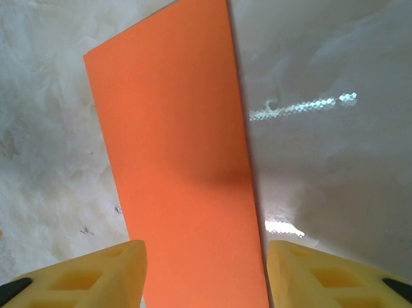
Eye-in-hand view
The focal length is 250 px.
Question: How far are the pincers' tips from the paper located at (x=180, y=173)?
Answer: 4.4 cm.

